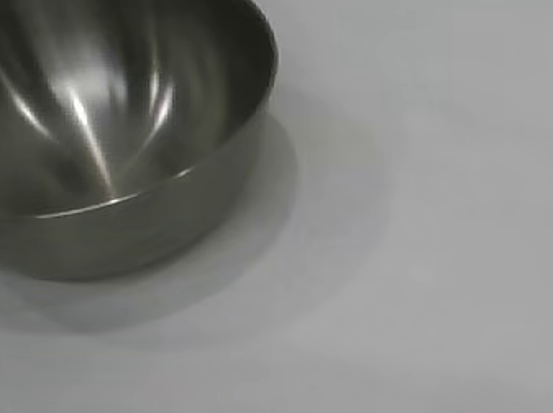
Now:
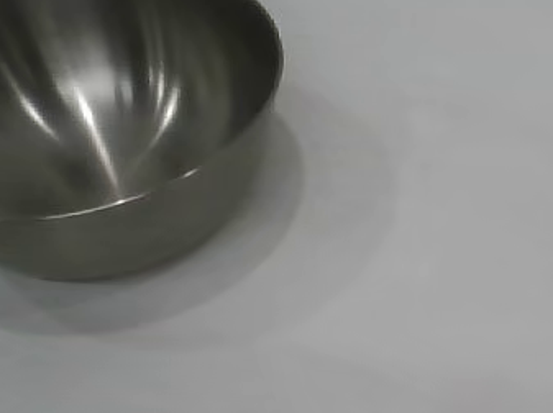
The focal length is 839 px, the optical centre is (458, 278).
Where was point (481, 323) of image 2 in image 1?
[477, 324]
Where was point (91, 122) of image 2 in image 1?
[84, 121]
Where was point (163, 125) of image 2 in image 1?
[157, 125]
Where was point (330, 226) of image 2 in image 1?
[325, 227]
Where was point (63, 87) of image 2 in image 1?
[57, 86]
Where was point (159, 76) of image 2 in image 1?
[154, 75]
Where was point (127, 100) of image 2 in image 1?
[121, 100]
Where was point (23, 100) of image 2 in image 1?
[16, 99]
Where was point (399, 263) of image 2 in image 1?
[394, 263]
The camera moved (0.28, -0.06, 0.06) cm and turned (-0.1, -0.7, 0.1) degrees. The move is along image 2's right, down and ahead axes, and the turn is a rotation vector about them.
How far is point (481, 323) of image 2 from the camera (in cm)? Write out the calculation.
Same point in image 1: (477, 324)
Lens distortion: small
Corrected for the turn = (477, 324) rotated by (0.1, 0.7, -0.1) degrees = (487, 323)
Disparity in x = 487 − 481 = 6 px, too small to triangulate
Estimated depth ≈ 41.9 cm
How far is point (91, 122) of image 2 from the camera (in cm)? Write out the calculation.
Same point in image 1: (84, 121)
Lens distortion: small
Corrected for the turn = (84, 121) rotated by (0.1, 0.7, -0.1) degrees = (96, 121)
Disparity in x = 96 − 91 = 5 px, too small to triangulate
Estimated depth ≈ 48.2 cm
